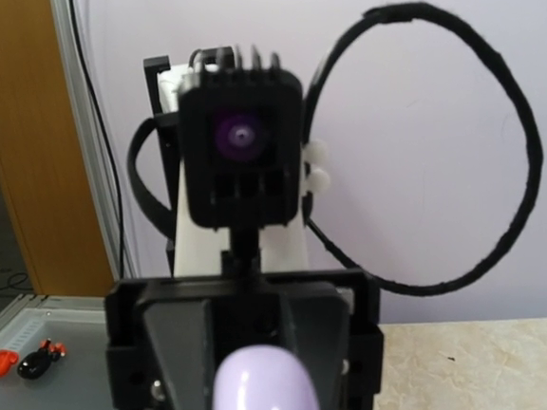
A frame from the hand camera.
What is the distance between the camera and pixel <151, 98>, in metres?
In this image, the depth of pixel <151, 98> is roughly 0.475 metres.

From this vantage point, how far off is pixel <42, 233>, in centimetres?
The depth of pixel <42, 233> is 148.4 centimetres.

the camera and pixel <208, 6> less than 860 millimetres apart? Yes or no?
yes

